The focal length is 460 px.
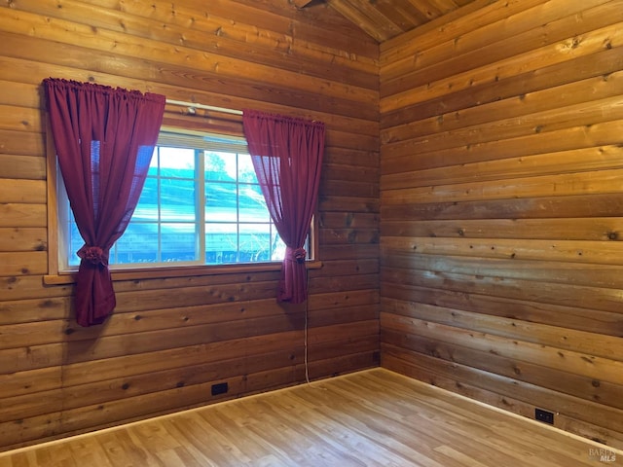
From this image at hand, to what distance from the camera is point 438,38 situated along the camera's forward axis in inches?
146

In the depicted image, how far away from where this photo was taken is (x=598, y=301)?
277 cm

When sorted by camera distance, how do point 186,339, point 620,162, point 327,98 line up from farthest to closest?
point 327,98 → point 186,339 → point 620,162

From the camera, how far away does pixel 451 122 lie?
3609mm

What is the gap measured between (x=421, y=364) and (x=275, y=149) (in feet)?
7.05

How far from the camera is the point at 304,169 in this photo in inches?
144

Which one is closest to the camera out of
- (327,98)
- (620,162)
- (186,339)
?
(620,162)

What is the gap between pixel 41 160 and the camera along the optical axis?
9.11ft

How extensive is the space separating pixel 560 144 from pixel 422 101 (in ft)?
4.08

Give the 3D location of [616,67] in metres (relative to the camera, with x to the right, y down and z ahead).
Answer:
(1.78, -0.97, 2.68)

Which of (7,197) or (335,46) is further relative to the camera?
(335,46)

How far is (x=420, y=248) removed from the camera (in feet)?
12.7

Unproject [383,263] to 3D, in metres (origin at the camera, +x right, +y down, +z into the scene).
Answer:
(0.66, 0.27, 4.23)

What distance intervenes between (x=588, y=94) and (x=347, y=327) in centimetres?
251

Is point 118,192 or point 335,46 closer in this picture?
point 118,192

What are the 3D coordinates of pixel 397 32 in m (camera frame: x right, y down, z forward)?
(0.76, -1.78, 4.05)

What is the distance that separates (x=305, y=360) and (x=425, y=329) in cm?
104

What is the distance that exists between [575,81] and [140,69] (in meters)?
2.82

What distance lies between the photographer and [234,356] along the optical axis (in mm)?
3482

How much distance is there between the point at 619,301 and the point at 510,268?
68 cm

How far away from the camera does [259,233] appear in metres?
3.73

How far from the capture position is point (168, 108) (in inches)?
125
